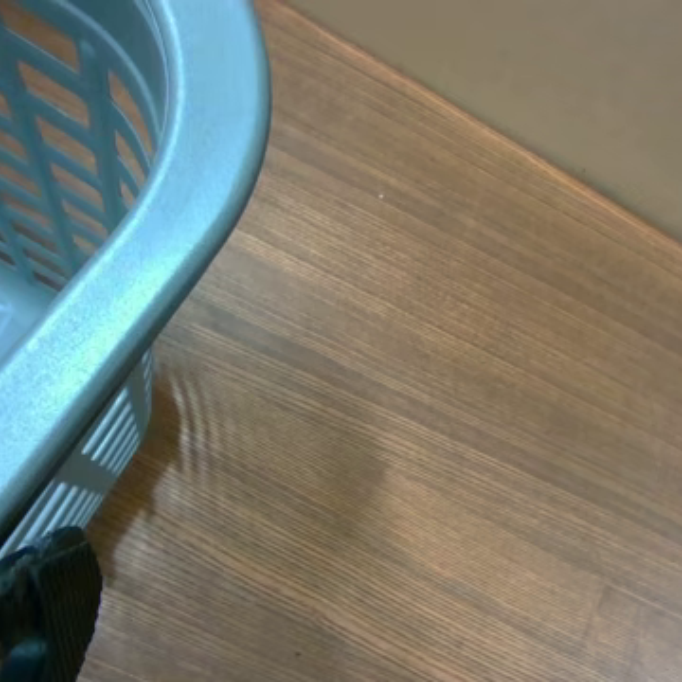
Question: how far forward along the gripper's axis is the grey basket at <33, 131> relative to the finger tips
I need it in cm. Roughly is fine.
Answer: approx. 15 cm

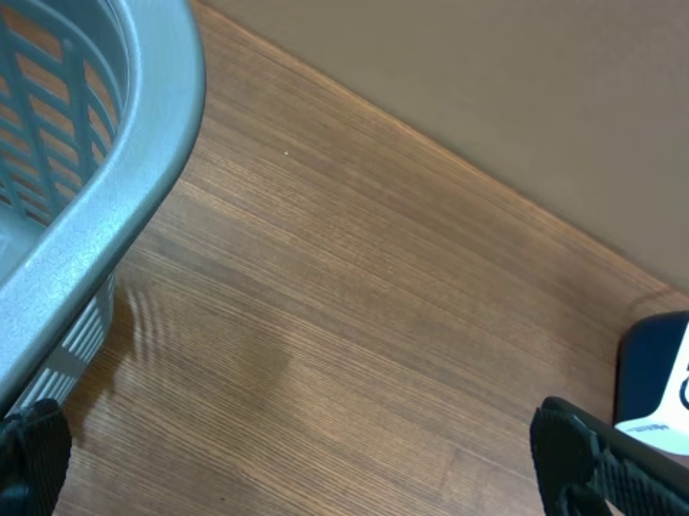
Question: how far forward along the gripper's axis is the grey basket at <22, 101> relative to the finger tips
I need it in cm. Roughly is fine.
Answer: approx. 14 cm

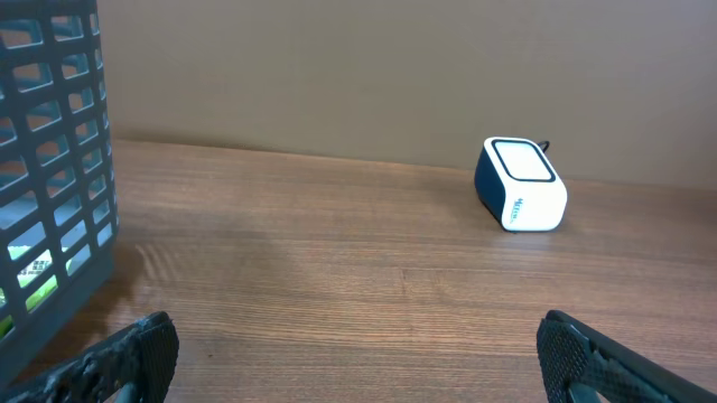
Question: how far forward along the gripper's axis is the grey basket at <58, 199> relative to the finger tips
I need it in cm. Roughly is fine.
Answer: approx. 15 cm

